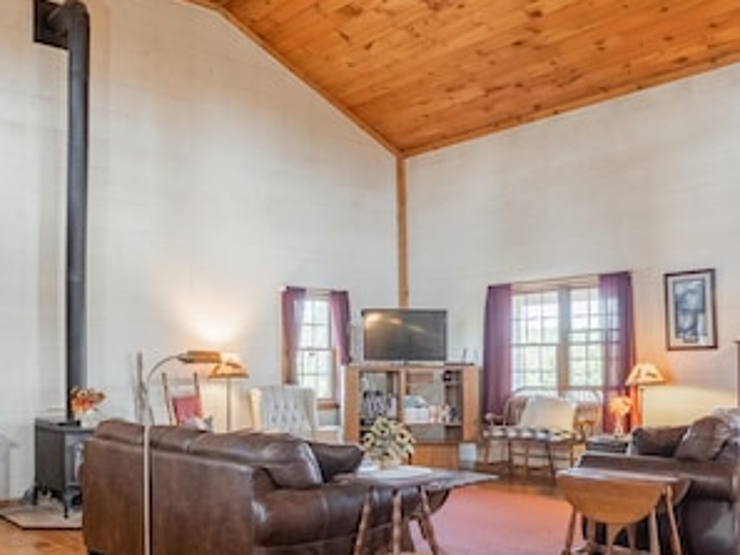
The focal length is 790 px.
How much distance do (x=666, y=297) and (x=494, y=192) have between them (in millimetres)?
2347

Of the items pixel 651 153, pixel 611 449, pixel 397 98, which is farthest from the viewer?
pixel 397 98

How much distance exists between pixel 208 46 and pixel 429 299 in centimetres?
373

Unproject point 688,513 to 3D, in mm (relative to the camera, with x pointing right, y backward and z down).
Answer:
(1837, -4410, 1369)

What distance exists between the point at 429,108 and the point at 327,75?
1.19 m

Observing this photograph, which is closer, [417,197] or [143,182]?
[143,182]

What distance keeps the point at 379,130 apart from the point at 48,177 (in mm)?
4039

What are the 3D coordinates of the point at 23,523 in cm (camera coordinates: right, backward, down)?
(-256, -566, 183)

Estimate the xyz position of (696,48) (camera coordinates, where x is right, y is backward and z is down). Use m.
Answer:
(2.84, -7.08, -1.96)

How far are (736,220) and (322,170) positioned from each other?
14.5 feet

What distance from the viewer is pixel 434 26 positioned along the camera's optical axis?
25.1 feet

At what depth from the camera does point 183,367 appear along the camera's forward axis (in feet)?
25.5

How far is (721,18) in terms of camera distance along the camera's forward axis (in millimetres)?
6651

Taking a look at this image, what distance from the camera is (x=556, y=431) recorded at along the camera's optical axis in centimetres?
762

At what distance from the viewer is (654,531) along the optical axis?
410cm

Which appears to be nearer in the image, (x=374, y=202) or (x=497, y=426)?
(x=497, y=426)

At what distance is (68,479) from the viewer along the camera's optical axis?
608cm

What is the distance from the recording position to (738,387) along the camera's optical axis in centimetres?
670

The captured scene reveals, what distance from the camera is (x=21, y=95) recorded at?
7067mm

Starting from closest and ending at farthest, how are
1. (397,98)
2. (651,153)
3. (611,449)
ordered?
(611,449)
(651,153)
(397,98)

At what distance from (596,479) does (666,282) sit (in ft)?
12.1

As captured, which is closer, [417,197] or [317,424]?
[317,424]

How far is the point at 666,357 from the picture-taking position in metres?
7.32
